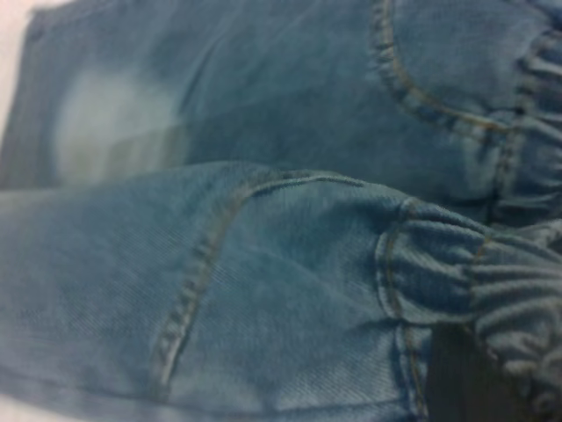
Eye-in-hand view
Query: At what distance from the camera does point 433,368 appear?
Result: About 4.0 in
Query: Q: distance between point 543,363 and point 435,395?
Result: About 1.0 in
Query: i need the depth for point 543,363
Result: About 4.0 in
